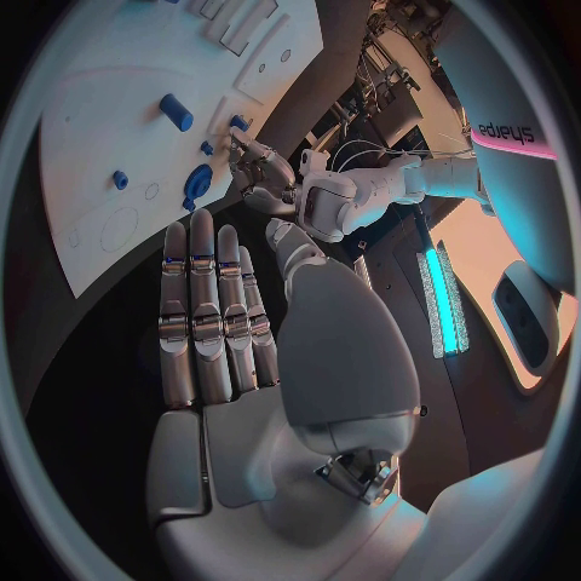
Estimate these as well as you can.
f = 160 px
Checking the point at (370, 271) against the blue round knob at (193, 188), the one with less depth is the blue round knob at (193, 188).
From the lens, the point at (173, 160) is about 17 centimeters away.
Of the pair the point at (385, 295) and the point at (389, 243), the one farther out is the point at (389, 243).
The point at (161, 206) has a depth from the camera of 21 centimeters.
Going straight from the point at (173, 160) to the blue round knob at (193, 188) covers 8 centimeters.
